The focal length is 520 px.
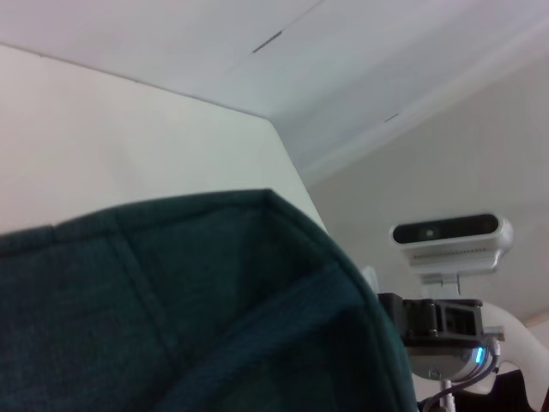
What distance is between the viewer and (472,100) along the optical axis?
1.309m

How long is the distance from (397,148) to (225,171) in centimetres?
81.8

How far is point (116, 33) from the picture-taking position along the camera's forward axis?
1.580 feet

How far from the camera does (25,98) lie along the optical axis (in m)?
0.424

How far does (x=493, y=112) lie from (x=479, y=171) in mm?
148

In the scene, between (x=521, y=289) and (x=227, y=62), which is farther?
(x=521, y=289)

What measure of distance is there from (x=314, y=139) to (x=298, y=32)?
482 millimetres

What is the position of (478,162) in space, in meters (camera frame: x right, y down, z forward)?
(0.533, -0.117, 1.342)

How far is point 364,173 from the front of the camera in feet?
4.626

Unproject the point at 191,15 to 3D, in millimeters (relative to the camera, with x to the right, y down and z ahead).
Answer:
(-74, -185, 506)

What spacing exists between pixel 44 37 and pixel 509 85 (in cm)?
115.7

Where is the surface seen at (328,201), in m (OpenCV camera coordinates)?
(0.167, -0.020, 1.453)

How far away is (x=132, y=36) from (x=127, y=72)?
6.3 cm

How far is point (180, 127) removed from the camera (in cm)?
61.8

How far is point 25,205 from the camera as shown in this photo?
374 mm

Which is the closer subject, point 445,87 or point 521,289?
point 445,87

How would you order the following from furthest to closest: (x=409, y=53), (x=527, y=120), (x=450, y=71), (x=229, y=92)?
(x=527, y=120)
(x=450, y=71)
(x=409, y=53)
(x=229, y=92)

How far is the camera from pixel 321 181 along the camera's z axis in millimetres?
1442

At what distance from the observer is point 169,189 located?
1.773 ft

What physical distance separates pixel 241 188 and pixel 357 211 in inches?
31.40

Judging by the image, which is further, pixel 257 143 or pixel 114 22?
pixel 257 143

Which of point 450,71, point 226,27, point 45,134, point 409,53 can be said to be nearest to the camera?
point 45,134

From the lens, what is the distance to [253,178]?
73.0 cm
